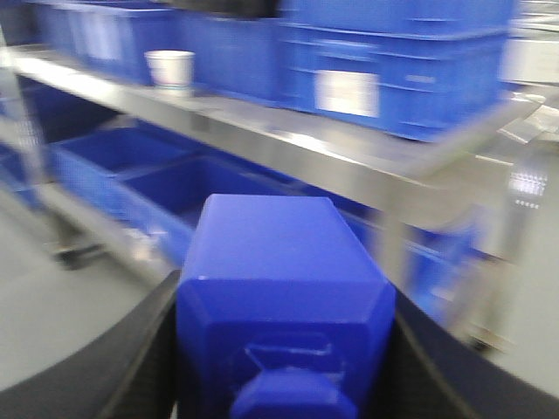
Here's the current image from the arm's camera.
1. Is the blue box seen at [279, 253] more distant from the camera than 3 in? (yes/no)
Yes
2. If I'm looking through this camera, how far away is the point at [302, 79] (inches)?
Approx. 33.3 in
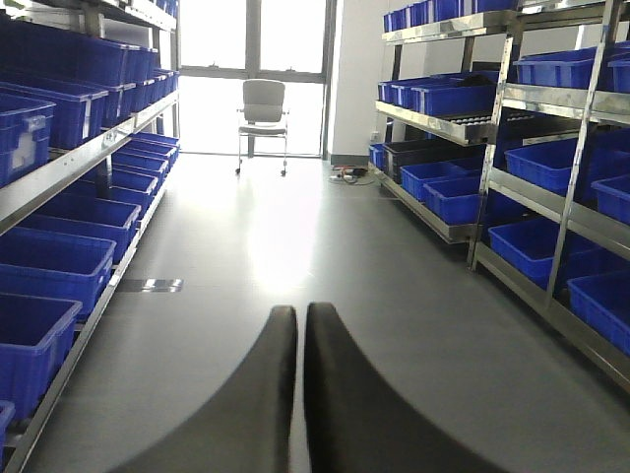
3. Is the point at [23, 233] more distant from the camera than 30 in? (yes/no)
Yes
4. If I'm looking through this camera, how far away is the point at [444, 308] (inches)?
Approx. 88.0 in
